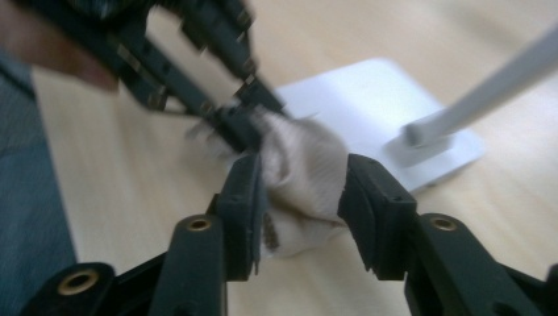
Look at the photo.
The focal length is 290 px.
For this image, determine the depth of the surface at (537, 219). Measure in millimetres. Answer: Approximately 190 millimetres.
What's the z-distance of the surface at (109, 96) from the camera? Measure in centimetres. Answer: It's roughly 23.5 centimetres from the lens.
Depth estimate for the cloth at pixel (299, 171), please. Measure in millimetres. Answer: Approximately 120 millimetres.
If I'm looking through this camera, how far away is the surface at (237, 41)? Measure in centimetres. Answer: The camera is 13.6 centimetres from the surface at (237, 41).
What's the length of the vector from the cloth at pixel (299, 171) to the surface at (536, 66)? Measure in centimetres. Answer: Approximately 9.5 centimetres.
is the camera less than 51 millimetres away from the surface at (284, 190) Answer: No.
